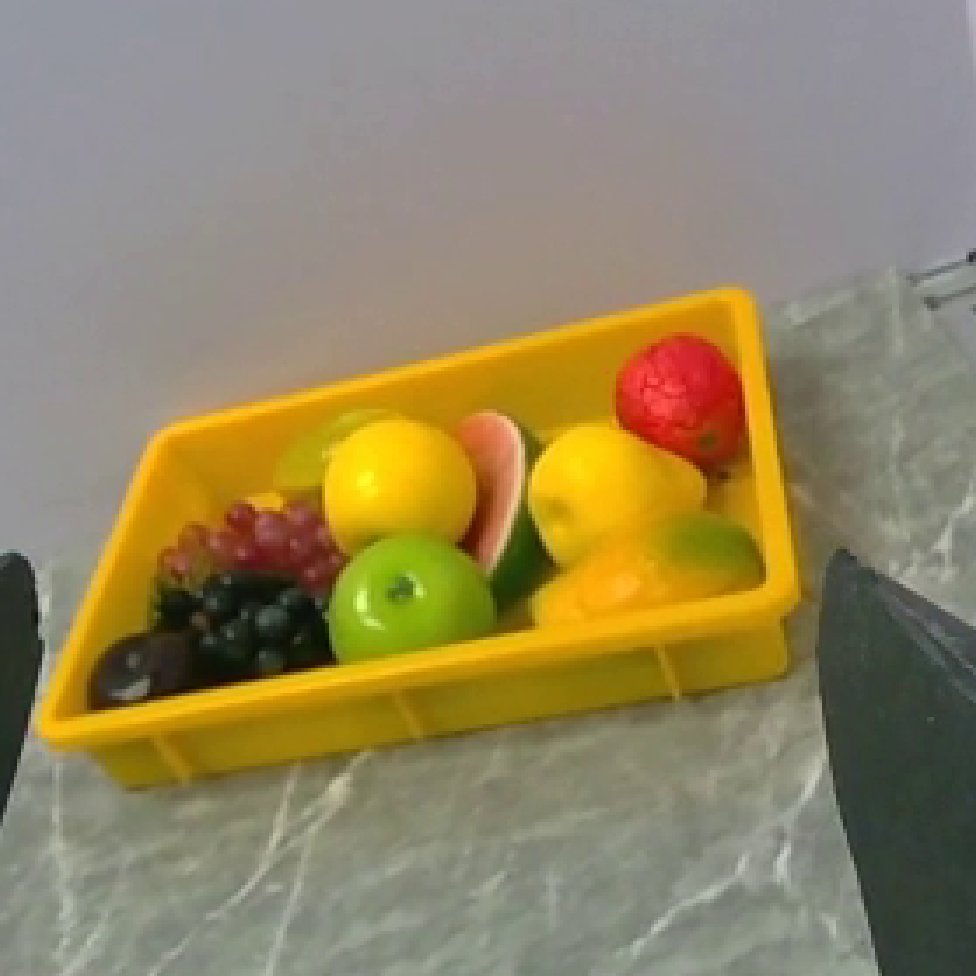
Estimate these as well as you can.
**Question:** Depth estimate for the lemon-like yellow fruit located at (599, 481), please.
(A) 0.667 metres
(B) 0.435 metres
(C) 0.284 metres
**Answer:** A

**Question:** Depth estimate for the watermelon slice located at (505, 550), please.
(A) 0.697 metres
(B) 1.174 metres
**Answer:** A

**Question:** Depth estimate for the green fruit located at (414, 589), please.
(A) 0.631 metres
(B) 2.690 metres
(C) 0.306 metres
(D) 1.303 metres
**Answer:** A

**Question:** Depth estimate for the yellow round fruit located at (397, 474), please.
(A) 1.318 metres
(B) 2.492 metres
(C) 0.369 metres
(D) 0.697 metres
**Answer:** D

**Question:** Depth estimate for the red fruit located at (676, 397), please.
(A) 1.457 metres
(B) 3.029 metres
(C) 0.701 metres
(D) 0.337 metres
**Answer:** C

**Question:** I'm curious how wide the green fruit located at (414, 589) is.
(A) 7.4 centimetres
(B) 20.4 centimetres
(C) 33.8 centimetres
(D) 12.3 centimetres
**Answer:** A

